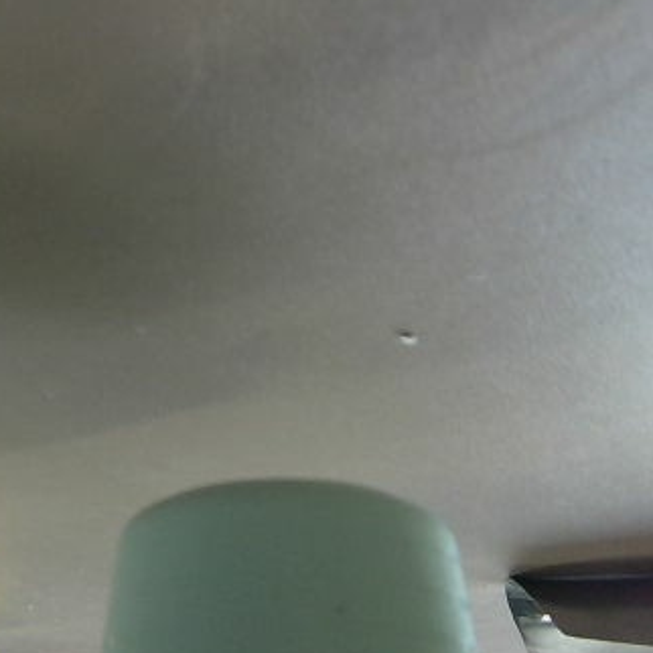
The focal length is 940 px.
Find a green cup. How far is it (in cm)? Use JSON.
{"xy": [288, 613], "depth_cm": 11.5}
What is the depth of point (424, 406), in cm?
21.2
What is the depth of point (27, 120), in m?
0.121
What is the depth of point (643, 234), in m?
0.146
